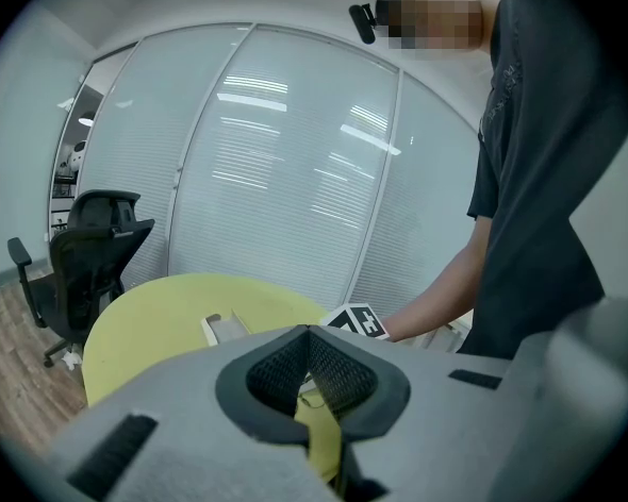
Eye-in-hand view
Q: Can you tell how far the point at (375, 296) is from the camera?
A: 95.2 centimetres.
Q: Can you tell how far the point at (205, 339) is from the camera?
A: 32.7 centimetres.
Q: Can you tell how far the point at (391, 271) is from the camera?
A: 93.3 centimetres.
Q: Can you tell how far the point at (255, 186) is from the camera?
A: 72.2 centimetres.
Q: Can you tell how far the point at (396, 136) is from the camera?
A: 76.5 centimetres.
Q: Can you tell how far the point at (344, 237) is from the camera?
A: 85.0 centimetres.
Q: 20 centimetres: is the point at (180, 345) farther than that from the camera?
A: Yes.
Q: Work out how far the point at (391, 271) is from the point at (375, 296).
A: 17.9 centimetres.
